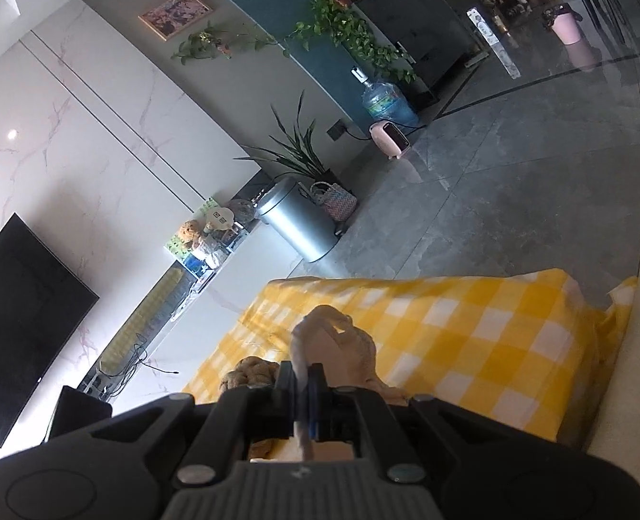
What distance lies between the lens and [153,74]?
1.764 m

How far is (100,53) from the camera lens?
159.7cm

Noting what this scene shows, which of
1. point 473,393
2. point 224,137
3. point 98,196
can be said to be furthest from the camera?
point 224,137

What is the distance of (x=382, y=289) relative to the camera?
0.395 metres

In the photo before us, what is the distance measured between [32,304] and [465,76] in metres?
3.232

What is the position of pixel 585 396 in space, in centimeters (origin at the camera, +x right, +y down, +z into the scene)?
(19.6, 9.4, 19.4)

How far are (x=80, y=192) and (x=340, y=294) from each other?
5.856ft

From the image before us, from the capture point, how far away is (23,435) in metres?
1.352

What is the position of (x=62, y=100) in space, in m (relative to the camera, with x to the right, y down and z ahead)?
(-1.455, -0.959, 1.513)

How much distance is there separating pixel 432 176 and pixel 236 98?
1292 millimetres

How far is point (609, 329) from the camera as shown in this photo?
227 millimetres

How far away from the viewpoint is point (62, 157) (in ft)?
5.040

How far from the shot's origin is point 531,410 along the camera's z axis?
17.3 cm

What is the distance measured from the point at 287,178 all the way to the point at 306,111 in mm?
810

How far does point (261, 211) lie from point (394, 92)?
1307 millimetres

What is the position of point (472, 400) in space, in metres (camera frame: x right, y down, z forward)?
(0.102, 0.091, 0.209)

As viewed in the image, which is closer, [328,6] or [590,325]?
[590,325]

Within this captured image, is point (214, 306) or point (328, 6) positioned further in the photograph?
point (328, 6)

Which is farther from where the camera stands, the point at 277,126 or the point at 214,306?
the point at 277,126

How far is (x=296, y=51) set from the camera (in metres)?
2.175

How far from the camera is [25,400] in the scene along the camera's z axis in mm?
1323

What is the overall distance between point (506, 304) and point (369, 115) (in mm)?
2457

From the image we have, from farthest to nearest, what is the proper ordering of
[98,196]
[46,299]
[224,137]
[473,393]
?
[224,137]
[98,196]
[46,299]
[473,393]
